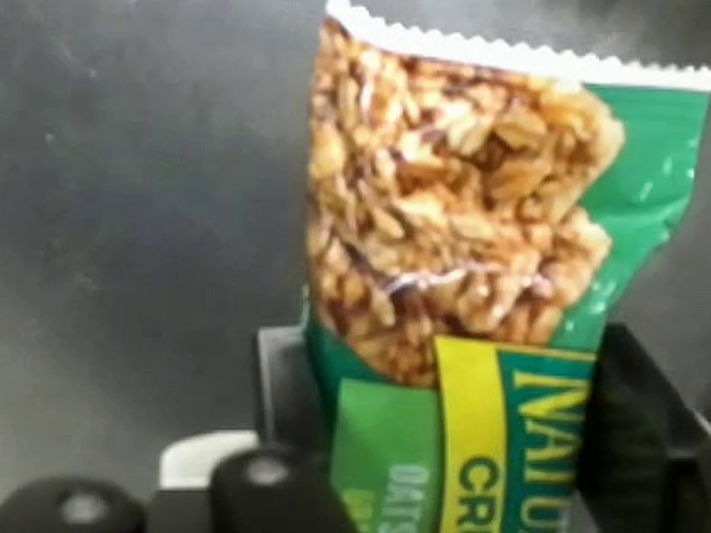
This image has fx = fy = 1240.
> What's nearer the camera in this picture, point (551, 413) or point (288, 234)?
Point (551, 413).
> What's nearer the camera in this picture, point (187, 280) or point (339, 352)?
Point (339, 352).
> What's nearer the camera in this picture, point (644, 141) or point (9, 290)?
Point (644, 141).
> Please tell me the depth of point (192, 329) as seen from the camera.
347 millimeters.
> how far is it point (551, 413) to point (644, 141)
35 millimeters.
